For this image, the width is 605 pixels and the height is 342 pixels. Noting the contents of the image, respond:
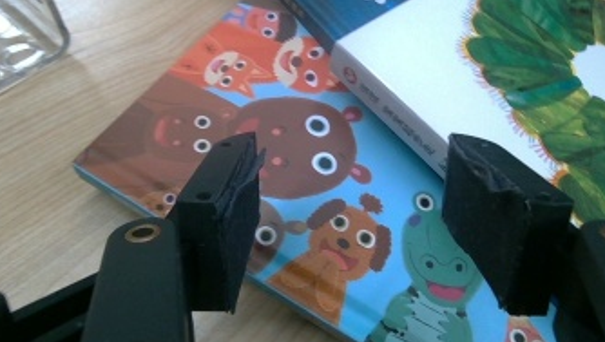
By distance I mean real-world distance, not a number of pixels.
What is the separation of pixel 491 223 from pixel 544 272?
0.01 metres

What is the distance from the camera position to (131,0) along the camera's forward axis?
0.626 ft

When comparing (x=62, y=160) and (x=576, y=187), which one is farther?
(x=62, y=160)

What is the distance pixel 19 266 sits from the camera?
5.21 inches

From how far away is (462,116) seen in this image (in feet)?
0.42

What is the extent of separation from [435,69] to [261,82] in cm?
6.5

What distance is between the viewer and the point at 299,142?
0.470 ft

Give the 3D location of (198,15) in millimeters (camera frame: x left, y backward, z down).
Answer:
(51, -192, -77)

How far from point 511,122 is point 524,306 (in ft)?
0.24

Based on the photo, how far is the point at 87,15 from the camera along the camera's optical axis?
0.18 meters

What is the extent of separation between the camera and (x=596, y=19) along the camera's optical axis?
0.17 metres

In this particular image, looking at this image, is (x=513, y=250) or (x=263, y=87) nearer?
(x=513, y=250)

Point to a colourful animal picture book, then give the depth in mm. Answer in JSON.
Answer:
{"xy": [292, 212], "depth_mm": 131}

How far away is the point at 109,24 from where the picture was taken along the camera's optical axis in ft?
0.60

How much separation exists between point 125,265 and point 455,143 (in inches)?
2.98

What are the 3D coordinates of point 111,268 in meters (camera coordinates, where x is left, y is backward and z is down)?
(0.030, -0.062, 0.015)

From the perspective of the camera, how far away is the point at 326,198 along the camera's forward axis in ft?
0.44

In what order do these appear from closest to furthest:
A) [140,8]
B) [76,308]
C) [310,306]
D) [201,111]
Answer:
[76,308] < [310,306] < [201,111] < [140,8]
